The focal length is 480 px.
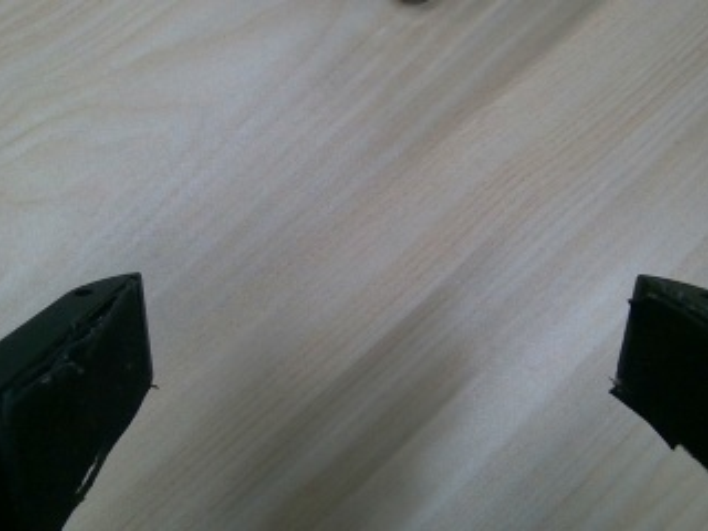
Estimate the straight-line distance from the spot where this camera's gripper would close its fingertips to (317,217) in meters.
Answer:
0.04

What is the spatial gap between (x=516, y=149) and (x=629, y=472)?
0.10m

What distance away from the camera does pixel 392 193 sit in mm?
143

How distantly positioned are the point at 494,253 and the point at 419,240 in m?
0.02

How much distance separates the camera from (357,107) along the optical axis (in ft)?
0.48

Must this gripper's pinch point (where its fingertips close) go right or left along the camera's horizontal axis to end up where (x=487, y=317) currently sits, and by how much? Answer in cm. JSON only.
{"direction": "right", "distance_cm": 3.2}

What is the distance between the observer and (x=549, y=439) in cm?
13.5

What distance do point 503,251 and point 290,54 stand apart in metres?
0.09

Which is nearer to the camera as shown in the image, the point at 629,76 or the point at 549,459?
the point at 549,459

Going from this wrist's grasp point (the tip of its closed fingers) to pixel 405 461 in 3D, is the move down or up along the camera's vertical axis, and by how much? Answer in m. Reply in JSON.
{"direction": "down", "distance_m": 0.045}

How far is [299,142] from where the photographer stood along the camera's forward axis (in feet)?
0.47

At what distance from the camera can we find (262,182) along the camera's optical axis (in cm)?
13.9

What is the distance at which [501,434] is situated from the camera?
0.13 metres

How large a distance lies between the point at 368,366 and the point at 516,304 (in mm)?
47

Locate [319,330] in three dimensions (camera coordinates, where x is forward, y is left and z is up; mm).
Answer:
(133, 10, -18)

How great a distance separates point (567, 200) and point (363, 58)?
7.7 centimetres

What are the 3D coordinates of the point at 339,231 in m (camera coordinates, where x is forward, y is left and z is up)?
(0.139, 0.004, 0.010)

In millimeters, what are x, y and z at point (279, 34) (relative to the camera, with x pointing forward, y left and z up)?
(148, 23, 72)

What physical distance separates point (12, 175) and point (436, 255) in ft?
0.40

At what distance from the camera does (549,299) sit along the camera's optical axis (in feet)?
0.47

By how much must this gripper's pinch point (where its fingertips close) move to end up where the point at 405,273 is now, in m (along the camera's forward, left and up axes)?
(0.025, -0.008, 0.005)

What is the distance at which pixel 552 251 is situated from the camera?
0.476ft

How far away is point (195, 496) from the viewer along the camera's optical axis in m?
0.12

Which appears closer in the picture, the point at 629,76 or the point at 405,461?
the point at 405,461
